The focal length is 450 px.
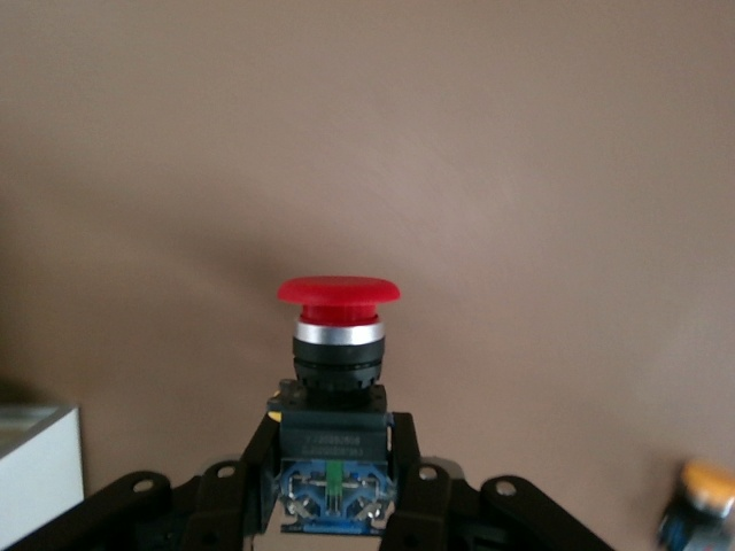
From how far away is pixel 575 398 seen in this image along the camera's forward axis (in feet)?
1.14

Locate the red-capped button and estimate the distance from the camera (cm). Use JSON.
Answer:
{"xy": [339, 290], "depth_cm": 14.4}

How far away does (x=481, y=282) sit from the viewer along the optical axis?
13.05 inches

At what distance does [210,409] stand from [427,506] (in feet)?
0.92

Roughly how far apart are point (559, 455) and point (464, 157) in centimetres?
24.6

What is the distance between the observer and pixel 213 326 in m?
0.33

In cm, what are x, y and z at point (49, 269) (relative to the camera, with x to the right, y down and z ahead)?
(-23.5, -0.6, 32.4)

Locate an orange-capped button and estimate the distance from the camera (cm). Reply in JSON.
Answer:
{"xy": [701, 493], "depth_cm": 34.2}

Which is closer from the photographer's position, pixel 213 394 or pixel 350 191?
pixel 350 191

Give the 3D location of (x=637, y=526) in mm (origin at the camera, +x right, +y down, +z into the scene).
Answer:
(222, 207, 365)

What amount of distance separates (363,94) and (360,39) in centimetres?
3.7

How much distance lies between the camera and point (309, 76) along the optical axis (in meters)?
0.31

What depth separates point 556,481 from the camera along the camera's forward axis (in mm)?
358

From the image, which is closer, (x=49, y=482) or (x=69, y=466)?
(x=49, y=482)

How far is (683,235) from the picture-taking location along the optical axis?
0.33 metres

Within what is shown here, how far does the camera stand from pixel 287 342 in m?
0.34

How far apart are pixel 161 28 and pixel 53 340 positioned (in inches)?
9.46

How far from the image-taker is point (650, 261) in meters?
0.33

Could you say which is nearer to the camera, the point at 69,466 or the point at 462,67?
the point at 462,67
